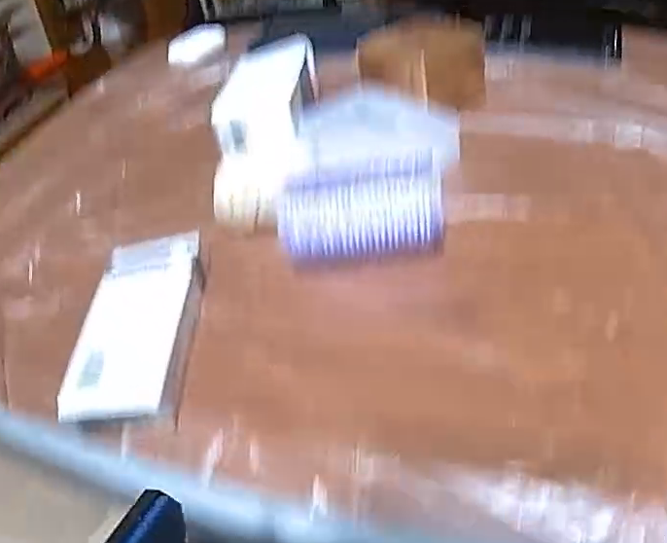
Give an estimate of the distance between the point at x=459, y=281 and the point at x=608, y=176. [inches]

about 4.4 in

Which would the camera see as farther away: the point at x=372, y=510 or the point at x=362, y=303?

the point at x=362, y=303

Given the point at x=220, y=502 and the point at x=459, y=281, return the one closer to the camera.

the point at x=220, y=502

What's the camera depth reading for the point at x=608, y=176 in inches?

about 11.5 in

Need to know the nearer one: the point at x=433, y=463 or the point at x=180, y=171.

the point at x=433, y=463

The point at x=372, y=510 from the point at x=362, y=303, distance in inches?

about 3.8 in

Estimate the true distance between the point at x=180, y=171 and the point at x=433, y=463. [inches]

about 10.5 in

